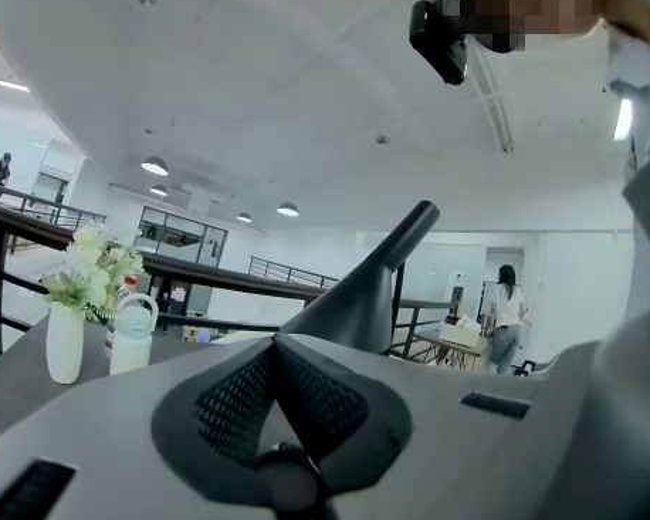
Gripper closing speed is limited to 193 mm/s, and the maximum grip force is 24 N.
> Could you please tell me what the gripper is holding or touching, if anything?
The gripper does not appear to be holding anything.
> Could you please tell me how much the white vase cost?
Sorry, the photo can't show its price.
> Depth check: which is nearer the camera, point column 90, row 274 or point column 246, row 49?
Point column 90, row 274
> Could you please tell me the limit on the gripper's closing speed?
193 mm/s
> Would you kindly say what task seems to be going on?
No clear task; the gripper seems idle.
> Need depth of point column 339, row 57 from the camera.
76.3 inches
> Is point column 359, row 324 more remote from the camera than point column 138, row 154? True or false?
False
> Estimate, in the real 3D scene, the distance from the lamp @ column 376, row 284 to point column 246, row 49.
124.0 inches
